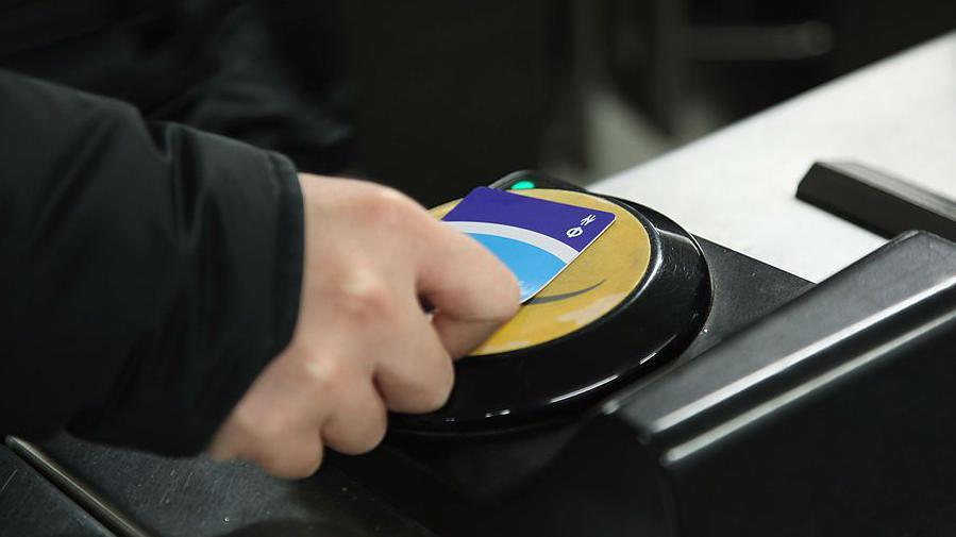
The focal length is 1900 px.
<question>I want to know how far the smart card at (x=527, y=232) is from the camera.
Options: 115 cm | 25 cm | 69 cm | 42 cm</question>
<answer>69 cm</answer>
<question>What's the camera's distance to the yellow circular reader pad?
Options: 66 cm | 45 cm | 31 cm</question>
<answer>66 cm</answer>
